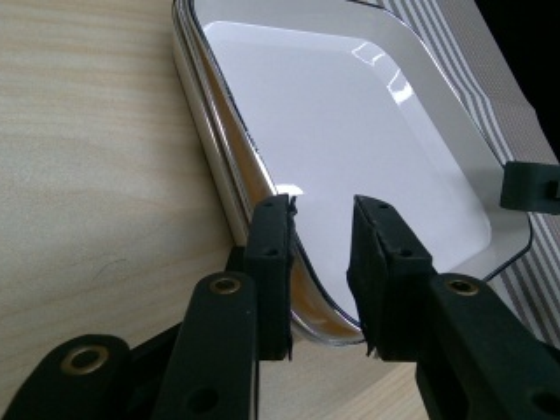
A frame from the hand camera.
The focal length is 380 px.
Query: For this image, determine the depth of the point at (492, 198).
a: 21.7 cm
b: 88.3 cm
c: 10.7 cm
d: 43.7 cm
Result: a
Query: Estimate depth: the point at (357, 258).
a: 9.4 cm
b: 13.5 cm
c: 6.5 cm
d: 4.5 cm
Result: a
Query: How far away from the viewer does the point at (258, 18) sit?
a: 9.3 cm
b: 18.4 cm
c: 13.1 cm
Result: b
